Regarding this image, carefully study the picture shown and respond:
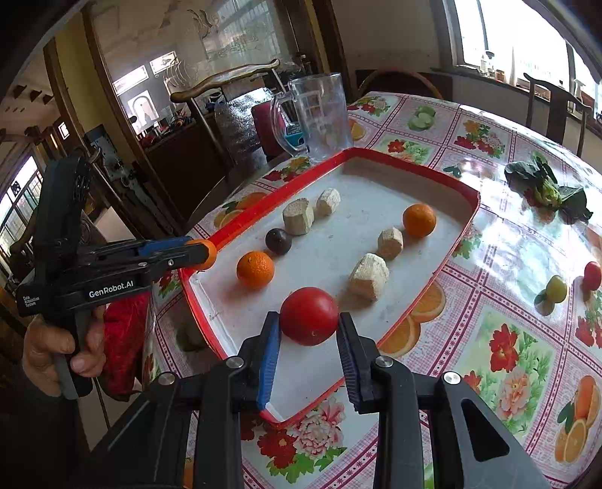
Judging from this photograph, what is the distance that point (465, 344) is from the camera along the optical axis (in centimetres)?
14.1

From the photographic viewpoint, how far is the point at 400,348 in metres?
0.156

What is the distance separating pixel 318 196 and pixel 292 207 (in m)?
0.064

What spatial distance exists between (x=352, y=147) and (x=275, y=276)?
10.14 inches

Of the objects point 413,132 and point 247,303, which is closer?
point 247,303

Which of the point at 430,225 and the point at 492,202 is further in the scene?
the point at 492,202

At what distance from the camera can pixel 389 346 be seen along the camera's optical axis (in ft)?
0.523

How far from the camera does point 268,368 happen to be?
0.084 metres

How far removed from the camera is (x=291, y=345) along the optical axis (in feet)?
0.584

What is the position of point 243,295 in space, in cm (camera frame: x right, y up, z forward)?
(-6.3, -3.6, 22.1)

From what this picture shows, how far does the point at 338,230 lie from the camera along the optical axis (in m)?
0.249

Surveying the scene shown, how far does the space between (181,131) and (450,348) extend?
1250 mm

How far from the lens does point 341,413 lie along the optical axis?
0.135 meters

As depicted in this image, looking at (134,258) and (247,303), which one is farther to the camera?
(247,303)

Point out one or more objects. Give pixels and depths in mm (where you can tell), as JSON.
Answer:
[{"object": "red-rimmed white tray", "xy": [462, 229]}, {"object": "glass mug", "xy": [320, 116]}, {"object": "red tomato", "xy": [309, 315], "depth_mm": 110}, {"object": "small red fruit", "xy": [592, 275]}]

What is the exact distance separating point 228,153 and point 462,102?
4.821 feet

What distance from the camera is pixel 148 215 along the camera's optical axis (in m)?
1.010

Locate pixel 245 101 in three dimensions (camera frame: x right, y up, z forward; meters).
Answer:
(-0.200, 0.509, 0.605)
